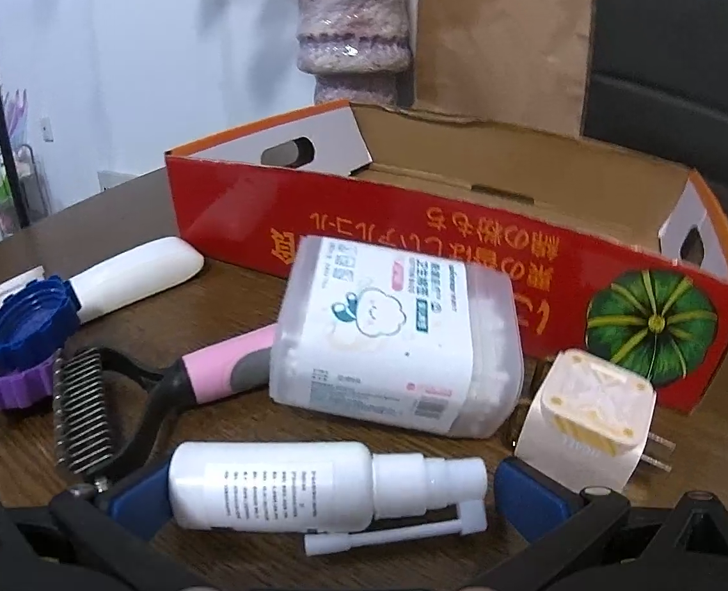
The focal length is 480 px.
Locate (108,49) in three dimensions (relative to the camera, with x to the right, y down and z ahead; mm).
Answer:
(-599, -616, 920)

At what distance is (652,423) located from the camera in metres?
0.180

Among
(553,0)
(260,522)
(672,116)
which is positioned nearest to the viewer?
(260,522)

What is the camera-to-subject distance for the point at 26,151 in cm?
142.3

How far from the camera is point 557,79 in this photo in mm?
410

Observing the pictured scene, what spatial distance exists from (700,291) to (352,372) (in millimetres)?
143

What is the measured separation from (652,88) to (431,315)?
339 millimetres

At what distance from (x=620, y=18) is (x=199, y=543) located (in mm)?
466

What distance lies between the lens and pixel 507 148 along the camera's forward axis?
39.7 centimetres

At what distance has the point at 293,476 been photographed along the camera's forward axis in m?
0.112

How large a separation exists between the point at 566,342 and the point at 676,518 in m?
0.141

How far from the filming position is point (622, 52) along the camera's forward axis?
331 millimetres

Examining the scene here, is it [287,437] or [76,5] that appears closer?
[287,437]

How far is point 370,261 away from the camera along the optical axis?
0.575 ft

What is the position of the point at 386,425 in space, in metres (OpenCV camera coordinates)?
(0.009, 0.051, 0.183)

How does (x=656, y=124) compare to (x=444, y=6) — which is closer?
(x=656, y=124)

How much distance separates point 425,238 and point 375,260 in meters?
0.048

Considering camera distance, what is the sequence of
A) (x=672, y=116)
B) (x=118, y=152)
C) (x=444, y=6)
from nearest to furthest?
(x=672, y=116), (x=444, y=6), (x=118, y=152)

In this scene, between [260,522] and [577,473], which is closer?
[260,522]

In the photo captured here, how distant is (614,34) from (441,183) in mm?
222

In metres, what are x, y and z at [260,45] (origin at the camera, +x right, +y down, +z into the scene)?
(-0.162, -0.414, 0.690)

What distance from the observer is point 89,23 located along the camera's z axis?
0.918 meters

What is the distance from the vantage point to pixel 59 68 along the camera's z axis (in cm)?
108.7
